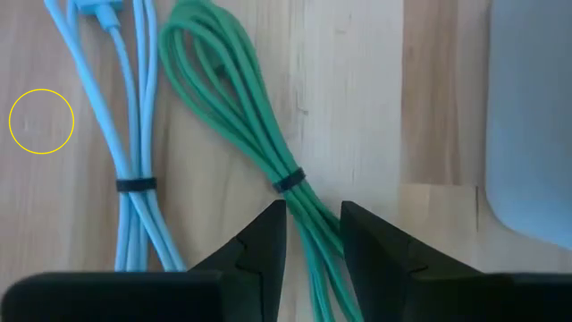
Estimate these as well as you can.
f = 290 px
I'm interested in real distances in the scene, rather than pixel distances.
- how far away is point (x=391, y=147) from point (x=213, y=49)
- 79 mm
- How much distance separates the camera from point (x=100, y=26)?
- 105 mm
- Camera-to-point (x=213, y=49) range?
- 105 mm
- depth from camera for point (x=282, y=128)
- 114 mm
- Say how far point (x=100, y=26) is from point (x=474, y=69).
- 150 mm
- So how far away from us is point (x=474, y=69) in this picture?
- 125 mm
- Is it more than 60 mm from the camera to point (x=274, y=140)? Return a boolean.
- true
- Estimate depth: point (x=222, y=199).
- 109 mm
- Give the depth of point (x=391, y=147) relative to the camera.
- 119 mm
